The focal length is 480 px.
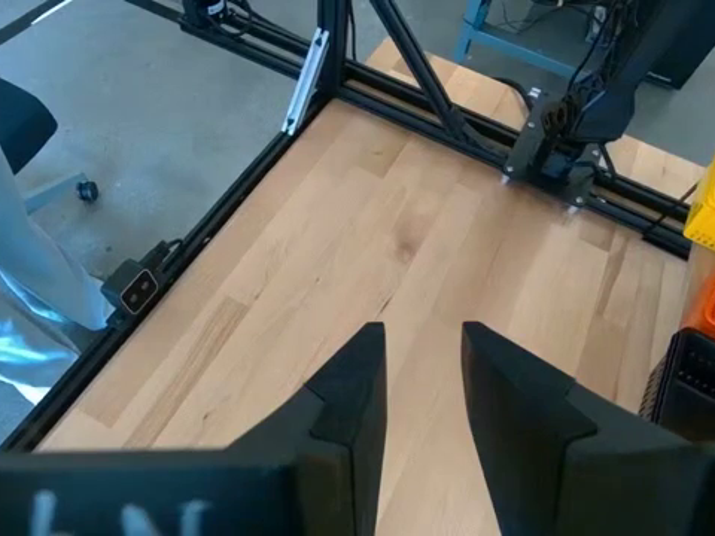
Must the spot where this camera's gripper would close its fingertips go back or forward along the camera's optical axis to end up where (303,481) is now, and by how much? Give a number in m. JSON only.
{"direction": "back", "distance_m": 0.073}

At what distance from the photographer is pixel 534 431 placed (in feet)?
0.221

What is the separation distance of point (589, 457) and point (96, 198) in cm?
180.0

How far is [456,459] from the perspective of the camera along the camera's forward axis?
0.505 metres

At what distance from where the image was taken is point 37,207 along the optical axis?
151.6 centimetres

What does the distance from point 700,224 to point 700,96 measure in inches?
87.64

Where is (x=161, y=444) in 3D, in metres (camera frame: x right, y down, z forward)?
(-0.197, 0.178, 0.491)

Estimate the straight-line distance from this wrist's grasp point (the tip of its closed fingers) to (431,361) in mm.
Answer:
467

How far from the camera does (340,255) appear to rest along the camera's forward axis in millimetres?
627

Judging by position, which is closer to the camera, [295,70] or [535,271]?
[535,271]

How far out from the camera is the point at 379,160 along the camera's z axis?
2.368 feet

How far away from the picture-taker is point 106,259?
149.3cm

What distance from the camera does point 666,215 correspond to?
686 mm

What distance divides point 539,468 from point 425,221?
2.013 ft

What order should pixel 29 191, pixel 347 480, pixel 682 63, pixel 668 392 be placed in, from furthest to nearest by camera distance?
pixel 682 63
pixel 29 191
pixel 668 392
pixel 347 480

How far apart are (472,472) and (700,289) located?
289 mm

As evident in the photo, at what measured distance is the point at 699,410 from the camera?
1.252 ft

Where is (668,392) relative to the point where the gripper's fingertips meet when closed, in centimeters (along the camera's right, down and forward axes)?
(21.7, 7.5, 23.7)

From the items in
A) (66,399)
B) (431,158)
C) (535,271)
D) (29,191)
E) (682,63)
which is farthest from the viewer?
(682,63)

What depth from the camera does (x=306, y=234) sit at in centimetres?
64.0

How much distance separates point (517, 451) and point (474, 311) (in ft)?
1.775

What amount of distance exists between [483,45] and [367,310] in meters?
2.035

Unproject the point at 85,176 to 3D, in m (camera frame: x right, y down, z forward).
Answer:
(-0.895, -0.302, 1.615)

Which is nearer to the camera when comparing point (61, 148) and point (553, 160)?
point (553, 160)

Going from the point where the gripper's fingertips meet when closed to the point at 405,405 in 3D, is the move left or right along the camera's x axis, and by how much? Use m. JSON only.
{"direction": "right", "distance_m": 0.038}

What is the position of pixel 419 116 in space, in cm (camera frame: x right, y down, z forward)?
(9.8, -23.9, 75.4)
